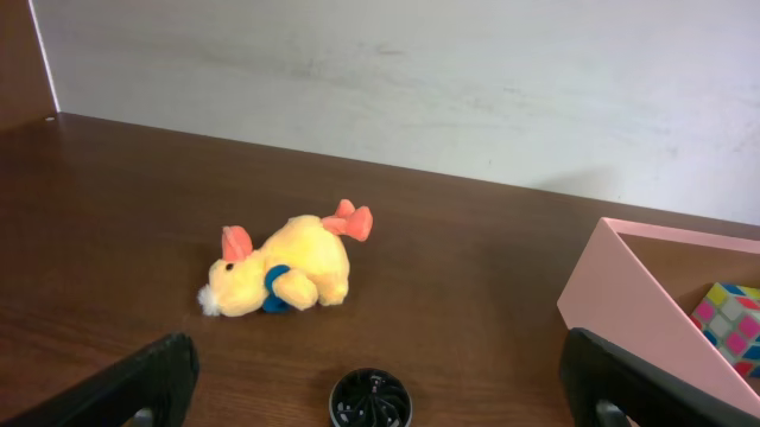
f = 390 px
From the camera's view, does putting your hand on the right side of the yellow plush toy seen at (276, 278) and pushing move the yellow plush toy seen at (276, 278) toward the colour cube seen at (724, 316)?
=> No
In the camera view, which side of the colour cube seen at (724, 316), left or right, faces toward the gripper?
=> Left
